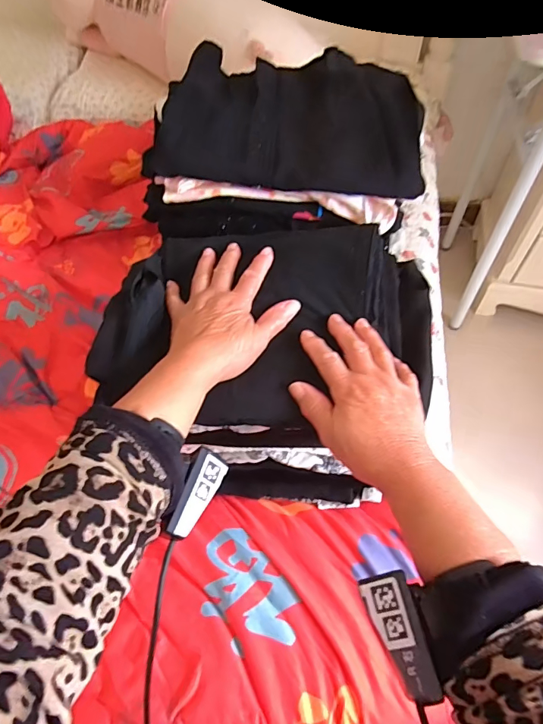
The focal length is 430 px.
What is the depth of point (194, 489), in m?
0.323
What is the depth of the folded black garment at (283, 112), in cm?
55.1
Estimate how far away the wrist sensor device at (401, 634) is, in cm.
26.0
